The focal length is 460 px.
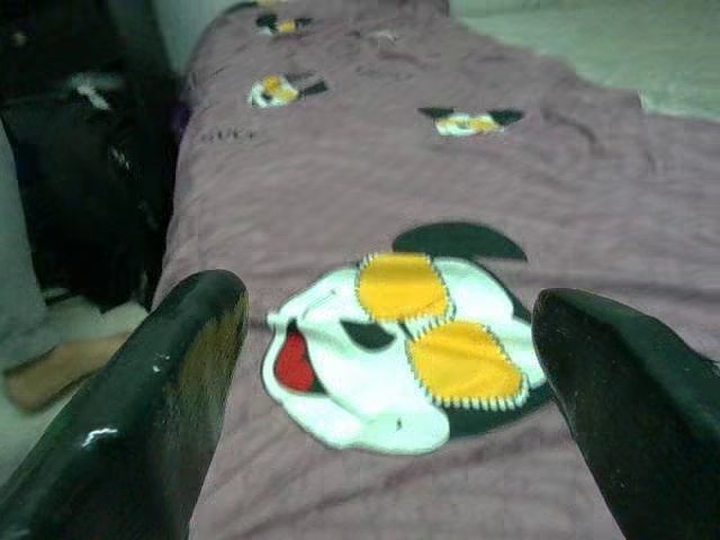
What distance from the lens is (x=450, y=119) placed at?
627 mm

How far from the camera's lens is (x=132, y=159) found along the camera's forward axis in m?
0.923

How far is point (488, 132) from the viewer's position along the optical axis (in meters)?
0.581

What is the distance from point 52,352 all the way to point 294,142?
0.564 m

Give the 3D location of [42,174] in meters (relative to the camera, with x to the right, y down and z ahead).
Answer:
(-0.570, -0.164, 0.815)

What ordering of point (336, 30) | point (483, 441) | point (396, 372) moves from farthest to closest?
point (336, 30) > point (396, 372) > point (483, 441)

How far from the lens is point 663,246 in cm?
36.7

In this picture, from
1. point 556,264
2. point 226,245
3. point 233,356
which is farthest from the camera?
point 226,245

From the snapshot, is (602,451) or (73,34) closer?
(602,451)

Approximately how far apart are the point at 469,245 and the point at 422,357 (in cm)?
13.3

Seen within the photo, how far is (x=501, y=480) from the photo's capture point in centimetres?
21.1

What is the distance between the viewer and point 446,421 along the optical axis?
0.810 feet

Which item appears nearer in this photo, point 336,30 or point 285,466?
point 285,466

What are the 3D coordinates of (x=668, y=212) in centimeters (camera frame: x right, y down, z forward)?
(27.5, -4.9, 40.6)

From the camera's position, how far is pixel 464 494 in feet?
0.681

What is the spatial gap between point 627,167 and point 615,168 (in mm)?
13

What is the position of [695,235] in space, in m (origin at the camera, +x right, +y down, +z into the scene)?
(0.277, -0.026, 0.375)

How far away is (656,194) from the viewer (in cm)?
43.1

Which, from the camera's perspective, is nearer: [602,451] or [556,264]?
[602,451]

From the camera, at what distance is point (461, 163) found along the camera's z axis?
514mm

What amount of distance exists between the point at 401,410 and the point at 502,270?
14.6 centimetres

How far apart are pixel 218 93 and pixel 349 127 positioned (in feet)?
0.970

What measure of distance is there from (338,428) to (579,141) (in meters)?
0.465
